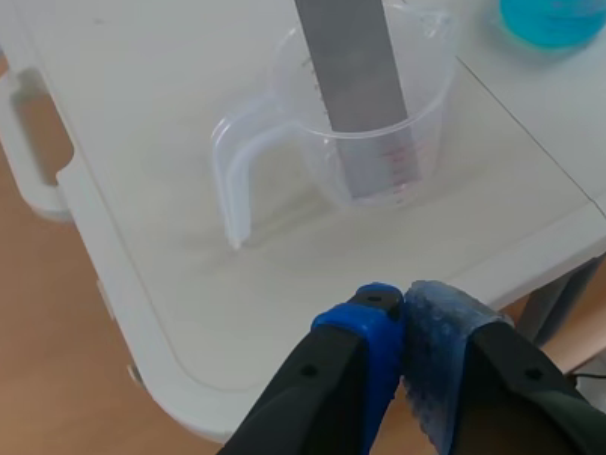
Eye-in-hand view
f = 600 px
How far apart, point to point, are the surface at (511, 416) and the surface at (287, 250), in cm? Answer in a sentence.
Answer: The distance from the surface at (511, 416) to the surface at (287, 250) is 27.1 cm.
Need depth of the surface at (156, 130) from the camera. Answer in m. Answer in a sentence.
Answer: The surface at (156, 130) appears at a camera distance of 0.410 m.
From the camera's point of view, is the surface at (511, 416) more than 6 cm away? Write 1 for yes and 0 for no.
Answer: 1
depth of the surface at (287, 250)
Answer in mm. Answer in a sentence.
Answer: Relative to the camera, the surface at (287, 250) sits at a depth of 351 mm.
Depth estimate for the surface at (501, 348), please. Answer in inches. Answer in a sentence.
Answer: The camera is separated from the surface at (501, 348) by 3.7 in.
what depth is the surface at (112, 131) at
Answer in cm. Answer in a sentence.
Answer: In this image, the depth of the surface at (112, 131) is roughly 41.1 cm.
